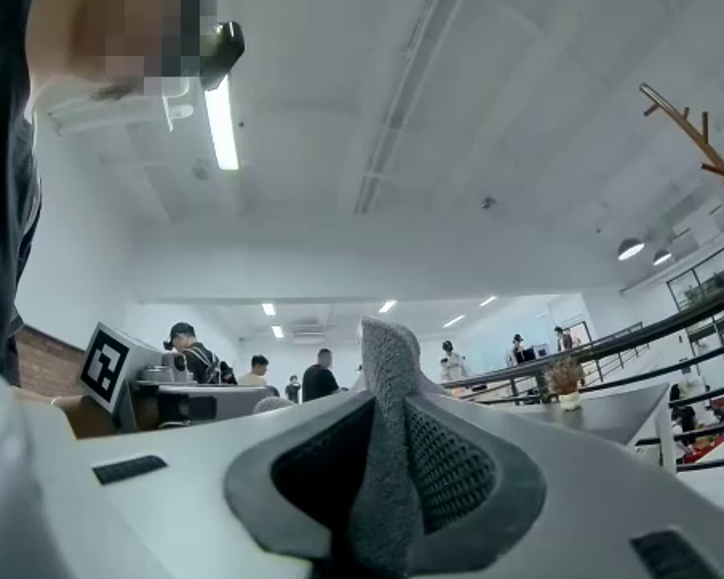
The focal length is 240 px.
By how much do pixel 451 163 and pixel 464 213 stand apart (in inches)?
43.95

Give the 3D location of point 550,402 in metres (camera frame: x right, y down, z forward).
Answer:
(1.250, 0.789, 1.269)

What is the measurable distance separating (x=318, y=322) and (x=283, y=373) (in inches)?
67.64

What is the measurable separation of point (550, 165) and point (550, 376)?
3.561m

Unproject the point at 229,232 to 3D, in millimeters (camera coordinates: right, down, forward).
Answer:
(-1750, -722, 2971)

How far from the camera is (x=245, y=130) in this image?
211.6 cm

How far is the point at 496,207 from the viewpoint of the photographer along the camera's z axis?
145.00 inches

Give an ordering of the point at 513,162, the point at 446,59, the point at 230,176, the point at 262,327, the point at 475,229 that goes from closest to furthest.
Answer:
1. the point at 446,59
2. the point at 230,176
3. the point at 513,162
4. the point at 475,229
5. the point at 262,327

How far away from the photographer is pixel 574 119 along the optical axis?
6.716 ft

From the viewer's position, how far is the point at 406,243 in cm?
342.7

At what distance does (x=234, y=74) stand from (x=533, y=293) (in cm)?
524.1

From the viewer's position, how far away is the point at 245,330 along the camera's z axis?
6.603 metres

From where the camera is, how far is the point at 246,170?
8.483ft

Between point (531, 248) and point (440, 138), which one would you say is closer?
point (440, 138)

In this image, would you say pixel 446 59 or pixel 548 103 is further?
pixel 548 103

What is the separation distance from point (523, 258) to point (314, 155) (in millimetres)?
3901

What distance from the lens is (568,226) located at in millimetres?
4065

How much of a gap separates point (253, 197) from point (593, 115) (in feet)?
15.749

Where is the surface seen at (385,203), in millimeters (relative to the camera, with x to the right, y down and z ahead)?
(343, -1280, 3465)

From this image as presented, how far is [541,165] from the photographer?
282.9 centimetres

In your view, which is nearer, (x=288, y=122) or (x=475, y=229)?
(x=288, y=122)

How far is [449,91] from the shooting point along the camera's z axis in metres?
2.012

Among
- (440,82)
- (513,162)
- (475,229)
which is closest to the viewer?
(440,82)
